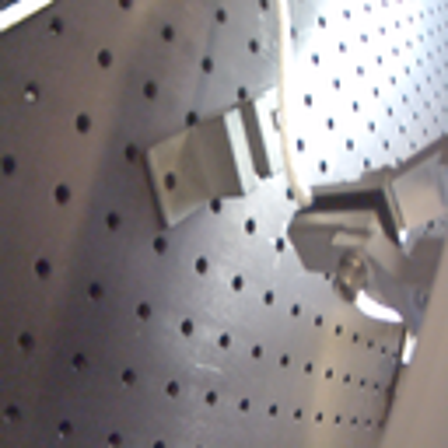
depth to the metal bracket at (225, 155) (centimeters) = 16.4
